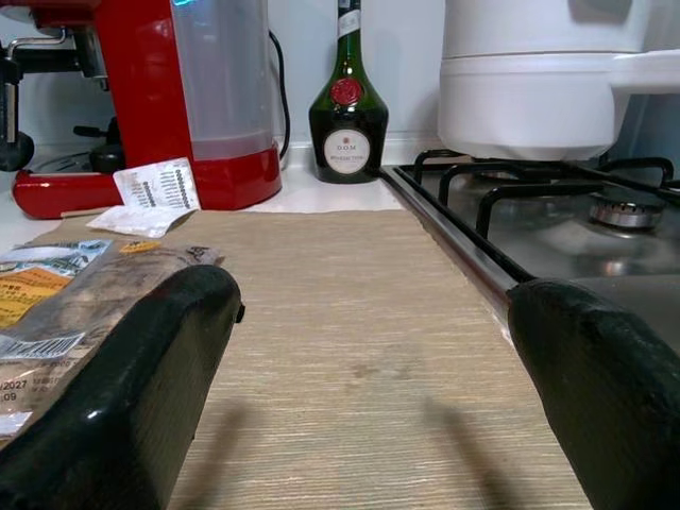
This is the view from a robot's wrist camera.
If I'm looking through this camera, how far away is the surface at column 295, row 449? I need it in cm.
Roughly 13.7 centimetres.
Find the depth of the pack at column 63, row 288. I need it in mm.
Estimated at 214 millimetres.
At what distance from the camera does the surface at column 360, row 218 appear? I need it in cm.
Roughly 38.0 centimetres from the viewpoint.
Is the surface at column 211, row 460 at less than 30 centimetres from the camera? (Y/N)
Y
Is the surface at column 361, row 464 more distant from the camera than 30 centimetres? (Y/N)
N
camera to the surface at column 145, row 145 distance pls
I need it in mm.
Estimated at 387 millimetres.
